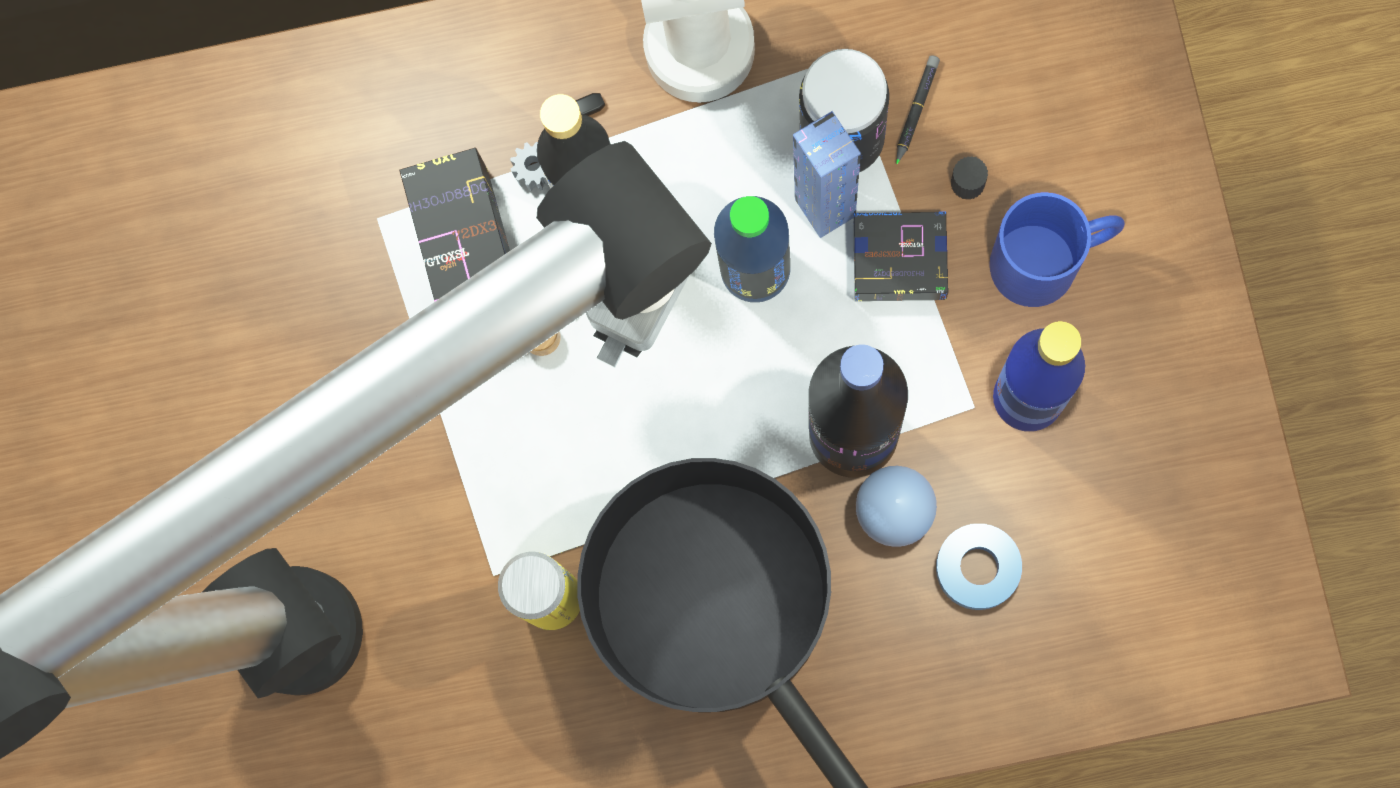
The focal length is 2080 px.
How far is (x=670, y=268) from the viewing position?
1.37 m

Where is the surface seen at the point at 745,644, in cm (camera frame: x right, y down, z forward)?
(3.8, 20.9, 173.3)

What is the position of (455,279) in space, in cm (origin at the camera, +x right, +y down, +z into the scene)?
(-20.4, -9.6, 174.0)

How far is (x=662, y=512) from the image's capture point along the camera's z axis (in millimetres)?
1757

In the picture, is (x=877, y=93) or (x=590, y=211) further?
(x=877, y=93)

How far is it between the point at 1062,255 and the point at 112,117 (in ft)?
2.77

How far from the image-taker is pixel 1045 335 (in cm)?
153.8

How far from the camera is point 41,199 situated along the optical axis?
1.84m

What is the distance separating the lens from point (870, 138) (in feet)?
5.63

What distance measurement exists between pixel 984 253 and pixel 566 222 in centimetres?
54.1

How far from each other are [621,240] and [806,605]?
1.632 feet

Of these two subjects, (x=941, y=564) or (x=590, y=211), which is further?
(x=941, y=564)

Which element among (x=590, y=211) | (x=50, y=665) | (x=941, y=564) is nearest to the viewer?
(x=50, y=665)

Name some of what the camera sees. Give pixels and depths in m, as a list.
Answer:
- ball (896, 506): 1.687 m
- bottle (856, 410): 1.537 m

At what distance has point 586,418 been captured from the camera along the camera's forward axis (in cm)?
177.9

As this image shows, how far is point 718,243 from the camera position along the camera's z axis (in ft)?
5.48

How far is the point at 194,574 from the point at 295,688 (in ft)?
1.50

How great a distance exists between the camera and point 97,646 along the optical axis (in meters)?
1.27
